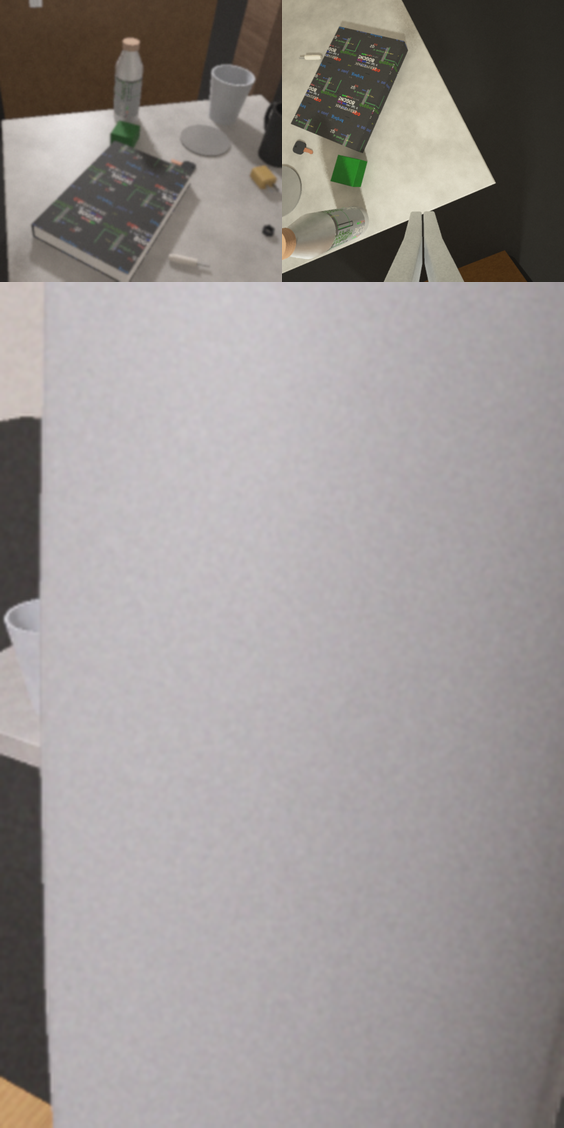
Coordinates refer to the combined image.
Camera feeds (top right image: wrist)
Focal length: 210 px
**Question:** I need the actual distance from the key seen at column 301, row 148 to the surface at column 425, row 23, not the on-screen one. [cm]
**Answer:** Roughly 121.3 cm.

**Question:** Which is nearer in depth, the block seen at column 349, row 171 or the bottle seen at column 314, row 234?
**Answer:** It looks like the bottle is nearer.

**Question:** Which is at a greater distance from the camera, the key seen at column 301, row 148 or the surface at column 425, row 23?
**Answer:** Looks like the surface at column 425, row 23.

**Question:** Which is nearest the camera out of the surface at column 556, row 21 and the surface at column 311, row 98?
**Answer:** Going with the surface at column 311, row 98.

